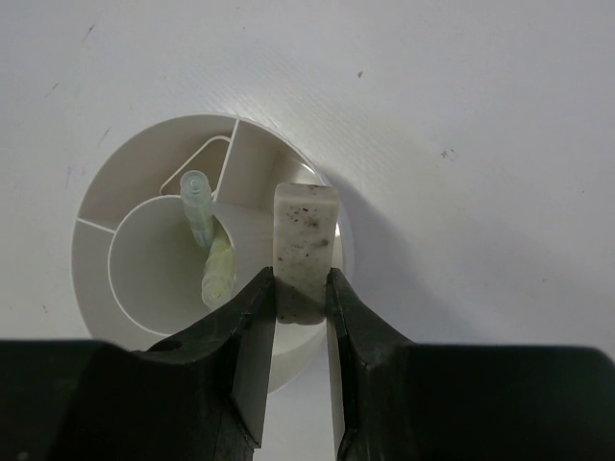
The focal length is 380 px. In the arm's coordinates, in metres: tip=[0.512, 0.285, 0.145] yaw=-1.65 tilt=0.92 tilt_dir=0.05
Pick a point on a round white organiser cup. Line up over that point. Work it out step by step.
Round white organiser cup: pixel (137, 258)
Where the gripper would land: (301, 276)
Offset right in the image ≈ -0.083 m
Offset up in the image ≈ 0.004 m
Image right, in the arm's axes = (cos(yaw), sin(yaw)) = (cos(-1.65), sin(-1.65)) = (-0.079, -0.997)
Image up, in the arm's axes = (-sin(yaw), cos(yaw)) = (0.997, -0.079)
Move = offset right × image right + offset up × image up = -0.083 × (-0.079, -0.997) + 0.004 × (0.997, -0.079) = (0.011, 0.082) m
Goal = tip + move = (0.512, 0.285) + (0.011, 0.082) = (0.523, 0.367) m
Length of the move = √(0.011² + 0.082²) = 0.083 m
Lined up already (within 0.02 m)? 0.083 ≥ 0.02, so no
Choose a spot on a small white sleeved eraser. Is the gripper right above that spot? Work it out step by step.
Small white sleeved eraser: pixel (304, 208)
Where the gripper would land: (301, 276)
Offset right in the image ≈ 0.007 m
Offset up in the image ≈ 0.024 m
Image right, in the arm's axes = (cos(yaw), sin(yaw)) = (cos(-1.65), sin(-1.65)) = (-0.079, -0.997)
Image up, in the arm's axes = (-sin(yaw), cos(yaw)) = (0.997, -0.079)
Move = offset right × image right + offset up × image up = 0.007 × (-0.079, -0.997) + 0.024 × (0.997, -0.079) = (0.023, -0.009) m
Goal = tip + move = (0.512, 0.285) + (0.023, -0.009) = (0.535, 0.276) m
Length of the move = √(0.023² + (-0.009)²) = 0.025 m
Lined up (within 0.02 m)? 0.025 ≥ 0.02, so no
